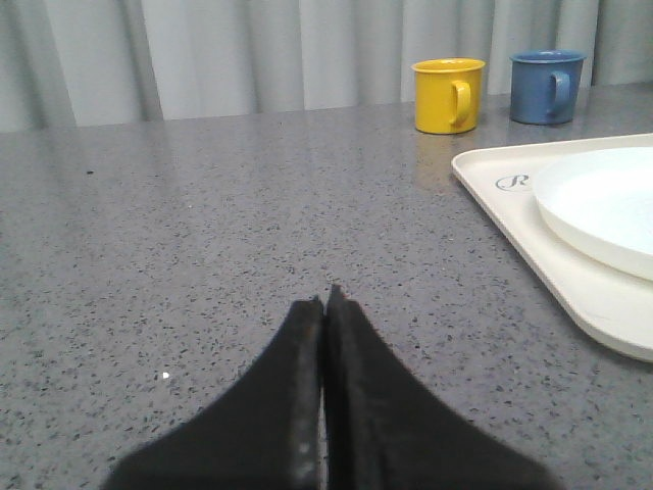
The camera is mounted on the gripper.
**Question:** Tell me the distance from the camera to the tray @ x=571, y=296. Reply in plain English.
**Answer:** Depth: 26.0 cm.

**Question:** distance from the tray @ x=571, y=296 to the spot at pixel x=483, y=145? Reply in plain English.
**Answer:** approx 27.8 cm

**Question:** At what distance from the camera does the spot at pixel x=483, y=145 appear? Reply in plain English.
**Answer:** Somewhere near 51.1 cm.

